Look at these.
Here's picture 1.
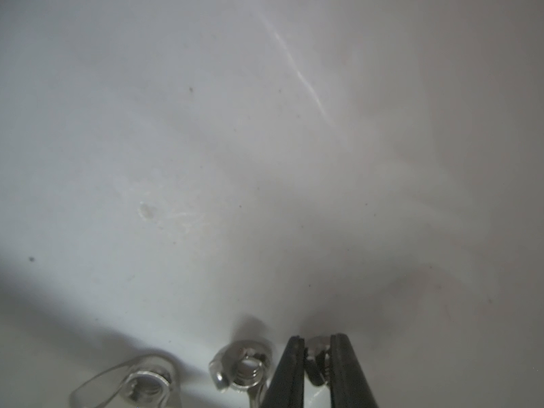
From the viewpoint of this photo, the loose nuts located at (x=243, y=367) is 3.7 in away.
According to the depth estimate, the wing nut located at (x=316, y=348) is 3.4 in from the camera.
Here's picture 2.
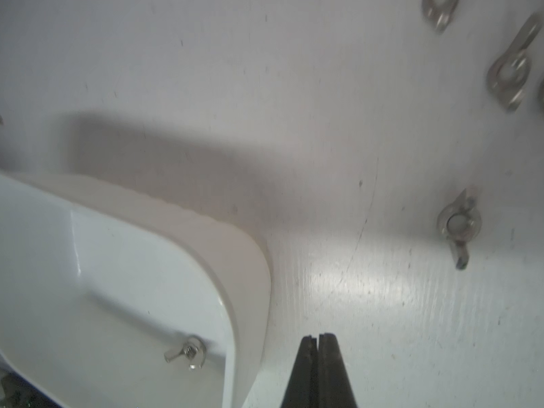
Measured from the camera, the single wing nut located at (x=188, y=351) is 8.0 in away.
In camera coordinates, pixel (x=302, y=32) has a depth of 5.0 in.
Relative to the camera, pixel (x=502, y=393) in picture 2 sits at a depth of 4.4 in.
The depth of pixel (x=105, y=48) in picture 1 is 2.6 in.
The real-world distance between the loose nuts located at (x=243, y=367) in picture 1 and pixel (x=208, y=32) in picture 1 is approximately 4.4 in.
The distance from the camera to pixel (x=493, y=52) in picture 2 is 3.6 in.
